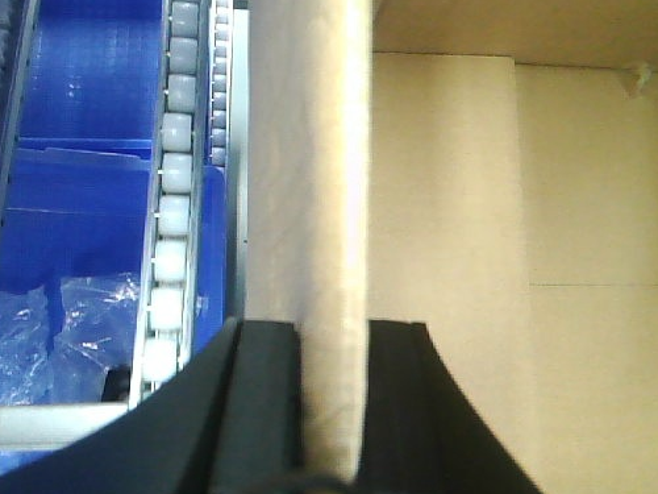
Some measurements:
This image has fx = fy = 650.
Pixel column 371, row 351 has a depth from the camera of 4.1 inches.
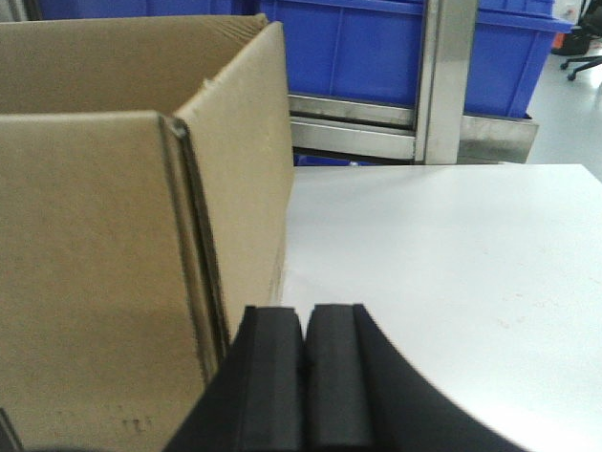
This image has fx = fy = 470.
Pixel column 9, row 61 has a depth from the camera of 15.9 inches.
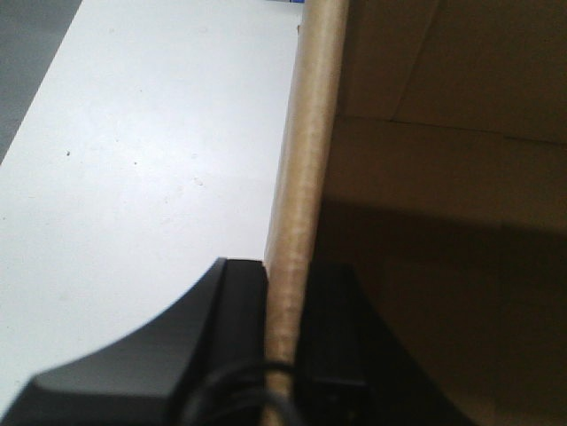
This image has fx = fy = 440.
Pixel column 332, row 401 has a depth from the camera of 2.9 inches.
